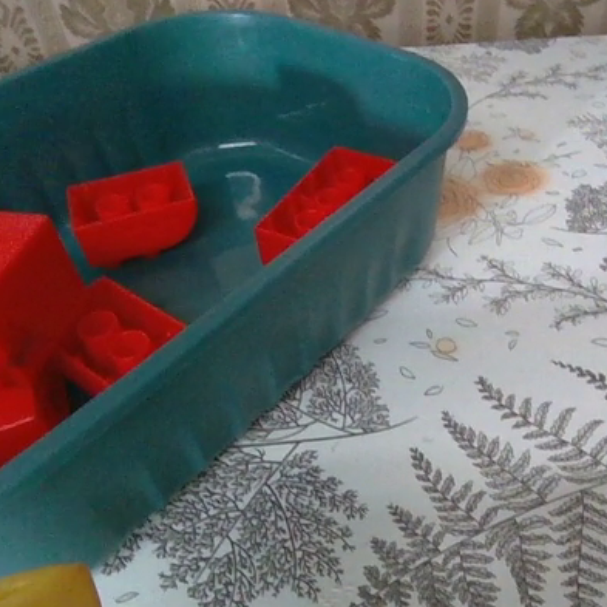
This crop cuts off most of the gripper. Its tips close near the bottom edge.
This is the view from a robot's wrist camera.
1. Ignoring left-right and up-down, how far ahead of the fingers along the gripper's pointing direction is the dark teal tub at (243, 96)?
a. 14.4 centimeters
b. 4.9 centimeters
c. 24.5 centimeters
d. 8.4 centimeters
c
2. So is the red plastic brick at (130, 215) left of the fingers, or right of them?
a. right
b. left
b
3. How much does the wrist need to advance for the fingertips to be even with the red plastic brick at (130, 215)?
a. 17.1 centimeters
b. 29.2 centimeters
a
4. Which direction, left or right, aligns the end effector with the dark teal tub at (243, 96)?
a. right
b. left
b
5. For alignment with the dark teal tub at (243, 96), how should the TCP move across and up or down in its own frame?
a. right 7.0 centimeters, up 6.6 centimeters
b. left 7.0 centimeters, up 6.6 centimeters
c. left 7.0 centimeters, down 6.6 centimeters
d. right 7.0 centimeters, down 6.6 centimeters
b
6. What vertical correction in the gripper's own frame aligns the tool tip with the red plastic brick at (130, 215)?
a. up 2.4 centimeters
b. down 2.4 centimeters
a
